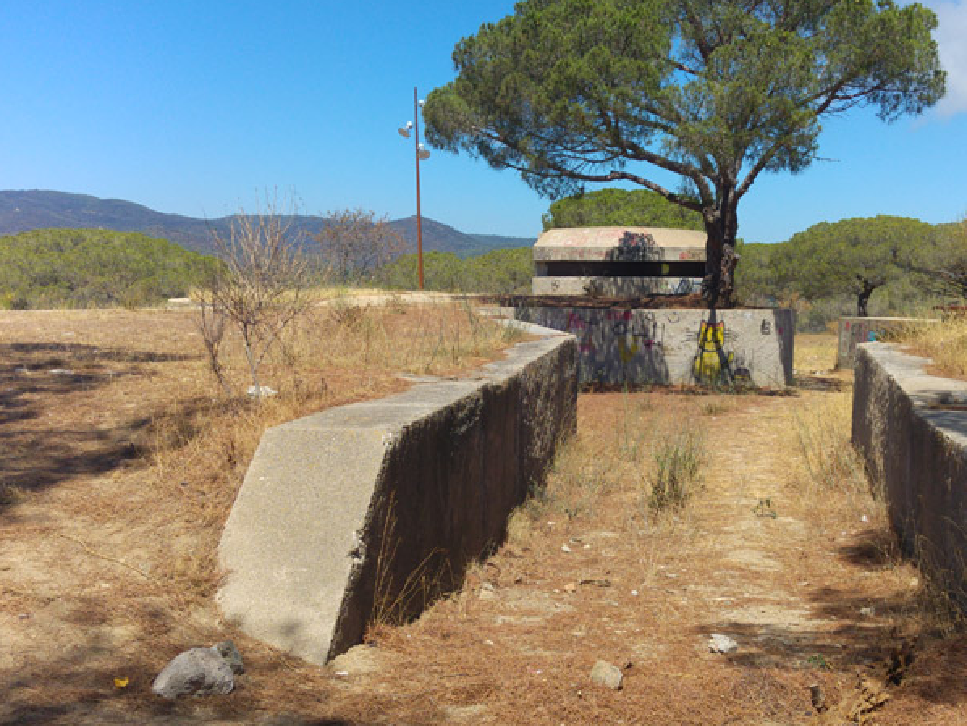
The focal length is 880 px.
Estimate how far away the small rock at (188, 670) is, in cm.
254.9
